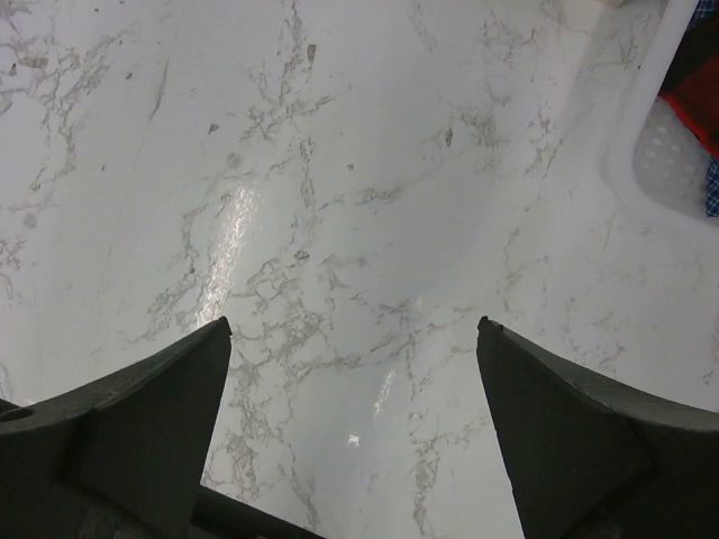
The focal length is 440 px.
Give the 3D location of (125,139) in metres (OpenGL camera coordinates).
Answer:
(-0.196, 0.111, -0.368)

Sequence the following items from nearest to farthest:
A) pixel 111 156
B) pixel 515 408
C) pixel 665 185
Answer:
pixel 515 408
pixel 665 185
pixel 111 156

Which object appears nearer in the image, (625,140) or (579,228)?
(625,140)

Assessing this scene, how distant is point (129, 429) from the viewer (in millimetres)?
84

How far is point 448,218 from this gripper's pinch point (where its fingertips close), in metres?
0.223

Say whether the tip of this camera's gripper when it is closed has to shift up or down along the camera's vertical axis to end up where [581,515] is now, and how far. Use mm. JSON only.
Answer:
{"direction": "down", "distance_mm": 25}

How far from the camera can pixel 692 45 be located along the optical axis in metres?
0.280

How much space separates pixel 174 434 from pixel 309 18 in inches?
13.35

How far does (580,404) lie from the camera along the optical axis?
0.081 m

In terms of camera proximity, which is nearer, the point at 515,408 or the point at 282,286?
the point at 515,408

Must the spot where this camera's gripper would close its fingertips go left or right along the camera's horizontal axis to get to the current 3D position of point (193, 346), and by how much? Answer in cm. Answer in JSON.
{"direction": "left", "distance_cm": 4.2}

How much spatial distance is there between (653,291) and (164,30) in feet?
1.458

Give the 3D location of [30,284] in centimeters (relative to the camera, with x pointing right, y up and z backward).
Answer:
(-29.3, -1.3, -38.9)

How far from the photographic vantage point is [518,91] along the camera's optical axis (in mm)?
336

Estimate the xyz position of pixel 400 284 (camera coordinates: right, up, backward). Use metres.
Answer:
(0.035, -0.012, -0.358)

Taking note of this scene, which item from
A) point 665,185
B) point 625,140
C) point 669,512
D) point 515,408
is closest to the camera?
point 669,512

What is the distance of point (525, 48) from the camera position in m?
0.332

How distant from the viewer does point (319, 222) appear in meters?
0.360

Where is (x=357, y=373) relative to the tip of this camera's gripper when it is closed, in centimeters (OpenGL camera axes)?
(0.2, -6.6, -22.0)

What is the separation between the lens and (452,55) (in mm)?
338

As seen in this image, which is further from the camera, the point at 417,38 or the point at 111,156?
the point at 111,156

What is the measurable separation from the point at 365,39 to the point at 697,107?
0.238 metres

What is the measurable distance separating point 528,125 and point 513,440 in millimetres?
286

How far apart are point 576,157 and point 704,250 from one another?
122 mm

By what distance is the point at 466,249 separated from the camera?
1.150 feet

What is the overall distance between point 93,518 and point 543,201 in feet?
1.122

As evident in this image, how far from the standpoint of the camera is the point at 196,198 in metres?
0.367
